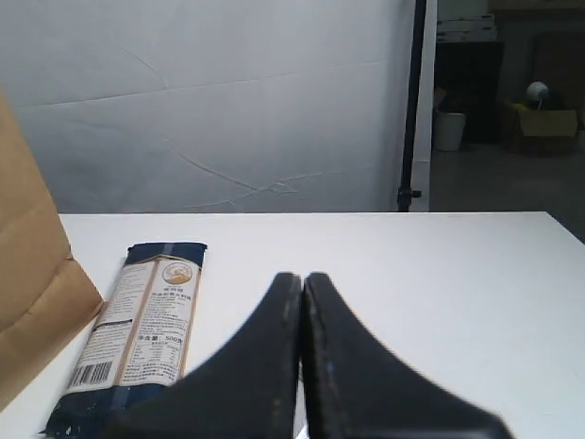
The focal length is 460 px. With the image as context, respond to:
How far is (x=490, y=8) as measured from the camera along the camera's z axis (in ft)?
8.38

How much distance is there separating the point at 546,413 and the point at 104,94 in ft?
2.85

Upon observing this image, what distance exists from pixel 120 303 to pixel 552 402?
0.40 metres

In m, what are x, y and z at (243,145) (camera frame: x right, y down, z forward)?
(-0.097, -0.146, 0.918)

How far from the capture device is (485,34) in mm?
2608

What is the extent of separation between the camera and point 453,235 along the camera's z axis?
2.079 feet

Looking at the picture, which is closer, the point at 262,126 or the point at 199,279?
the point at 199,279

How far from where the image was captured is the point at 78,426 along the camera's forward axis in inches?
13.65

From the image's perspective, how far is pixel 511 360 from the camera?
1.371 ft

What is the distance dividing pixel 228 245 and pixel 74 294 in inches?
8.06

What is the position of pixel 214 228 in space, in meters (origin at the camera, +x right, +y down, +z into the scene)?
(-0.111, 0.013, 0.666)

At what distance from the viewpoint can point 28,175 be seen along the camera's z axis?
415 millimetres

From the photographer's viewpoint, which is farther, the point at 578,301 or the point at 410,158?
the point at 410,158

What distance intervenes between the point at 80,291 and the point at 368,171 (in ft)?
1.97

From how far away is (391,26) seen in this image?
805mm

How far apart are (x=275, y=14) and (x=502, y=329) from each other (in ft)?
2.09

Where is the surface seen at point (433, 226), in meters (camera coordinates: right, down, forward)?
(0.200, 0.009, 0.661)

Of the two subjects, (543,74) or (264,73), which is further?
(543,74)

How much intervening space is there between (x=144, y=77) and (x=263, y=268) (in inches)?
20.51

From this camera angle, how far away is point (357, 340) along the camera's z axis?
0.266 feet

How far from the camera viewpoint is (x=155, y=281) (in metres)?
0.51

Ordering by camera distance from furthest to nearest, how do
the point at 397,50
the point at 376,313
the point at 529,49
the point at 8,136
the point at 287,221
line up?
the point at 529,49, the point at 397,50, the point at 287,221, the point at 376,313, the point at 8,136

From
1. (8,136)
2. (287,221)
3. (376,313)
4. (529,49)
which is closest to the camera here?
(8,136)
